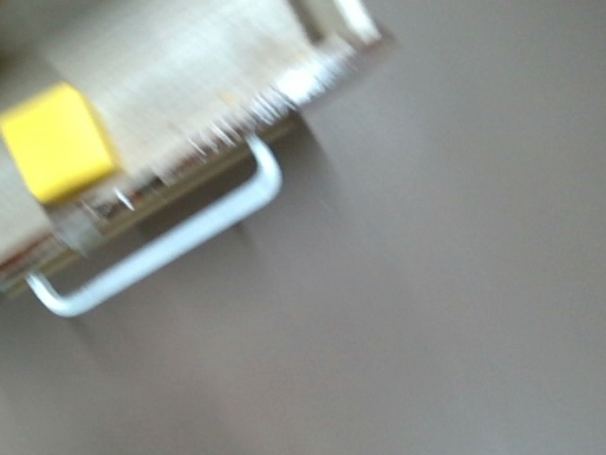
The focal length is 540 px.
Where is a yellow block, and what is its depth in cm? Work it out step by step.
Pixel: (54, 138)
Opposite edges: (34, 97), (81, 189)
Size in the image = sqrt((81 - 34)**2 + (189 - 97)**2) = 103 px
Physical size ~ 5.7 cm
Distance from the camera = focal length * physical size / size in the image = 540 * 5.7 / 103 = 29.9 cm
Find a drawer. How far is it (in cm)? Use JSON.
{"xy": [193, 58], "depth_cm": 34.1}
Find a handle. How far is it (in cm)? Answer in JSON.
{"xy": [248, 197], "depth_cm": 31.7}
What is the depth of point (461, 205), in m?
0.461
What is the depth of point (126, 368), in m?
0.483
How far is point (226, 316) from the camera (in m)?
0.476
